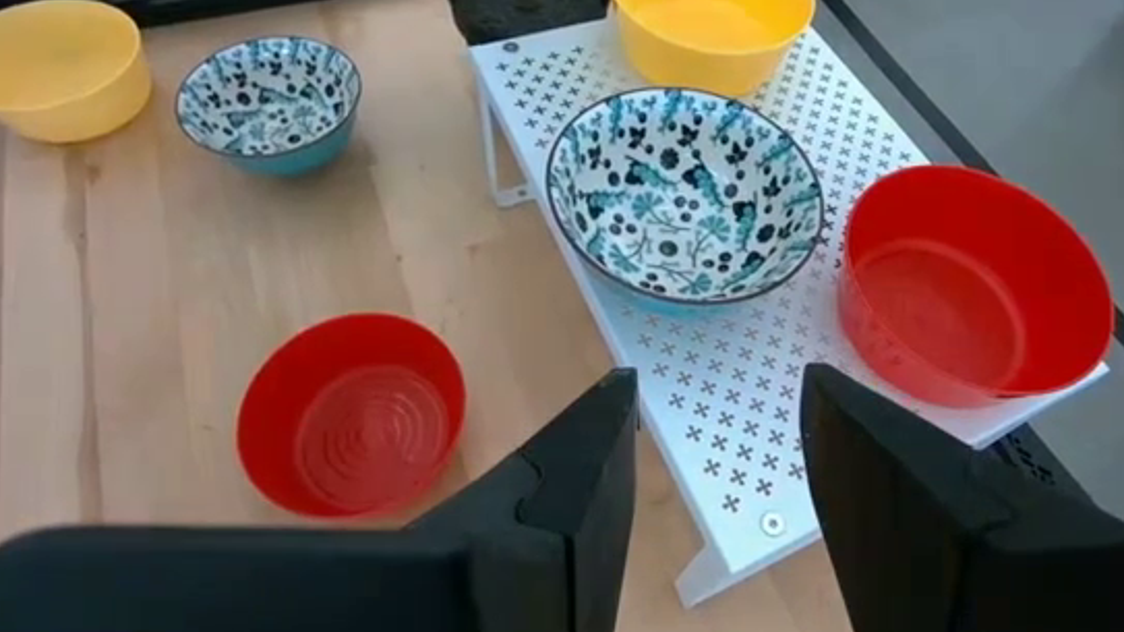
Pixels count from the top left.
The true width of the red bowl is 0.120 metres.
